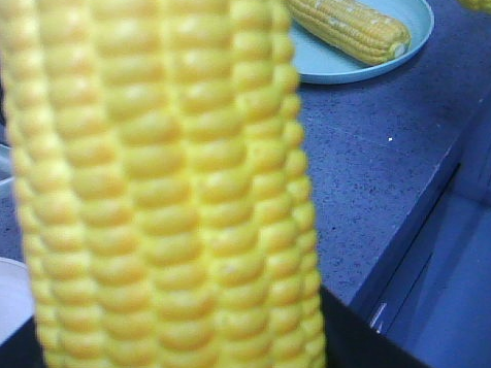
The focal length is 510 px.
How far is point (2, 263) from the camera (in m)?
0.39
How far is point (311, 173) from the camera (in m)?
0.43
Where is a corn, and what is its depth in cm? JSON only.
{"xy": [166, 208], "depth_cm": 7.1}
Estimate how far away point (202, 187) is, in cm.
7.2
